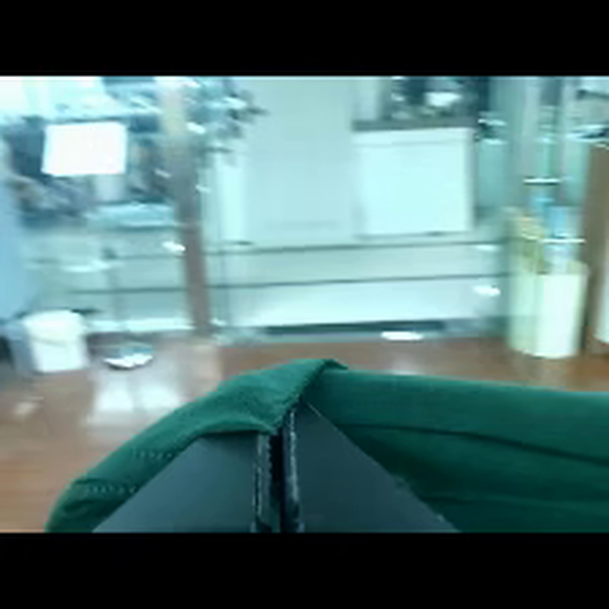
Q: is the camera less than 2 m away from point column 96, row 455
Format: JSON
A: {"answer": true}
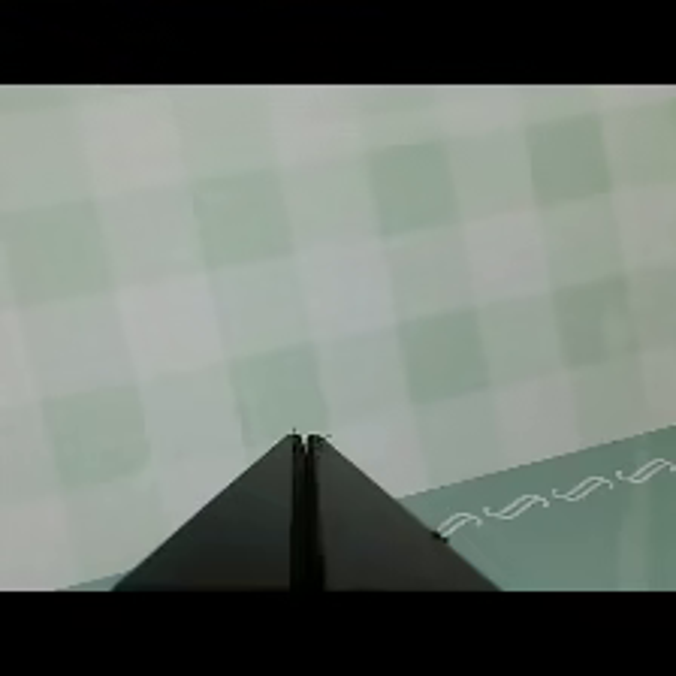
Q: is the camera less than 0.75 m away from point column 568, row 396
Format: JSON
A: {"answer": true}
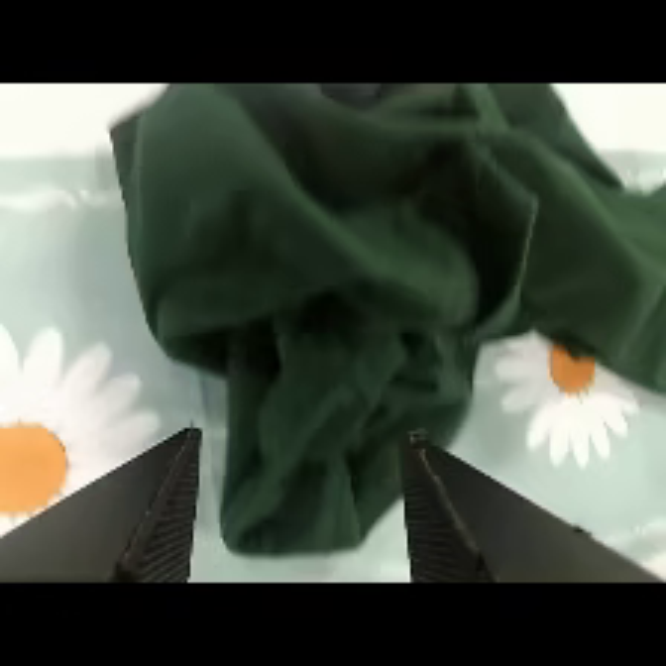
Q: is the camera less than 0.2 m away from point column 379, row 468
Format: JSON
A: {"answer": false}
